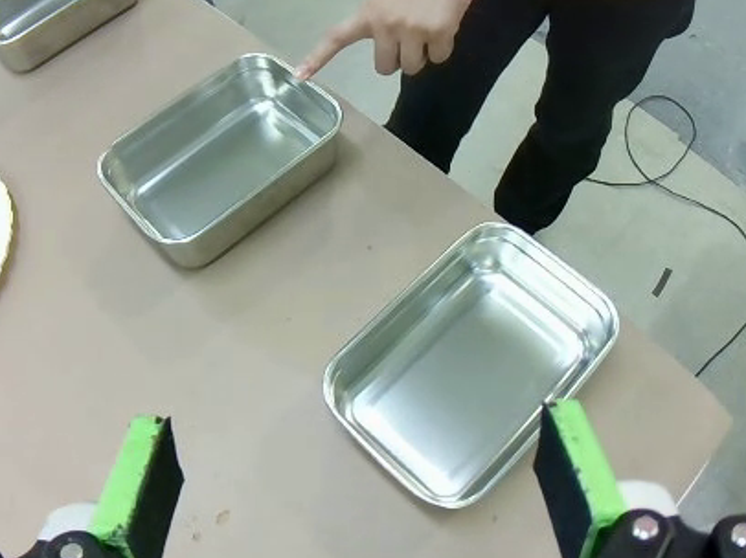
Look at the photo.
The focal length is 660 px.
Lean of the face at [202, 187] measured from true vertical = 89°
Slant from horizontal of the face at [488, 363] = 1°
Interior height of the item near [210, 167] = 2in
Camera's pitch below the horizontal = 62°
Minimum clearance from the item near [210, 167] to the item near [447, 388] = 5in
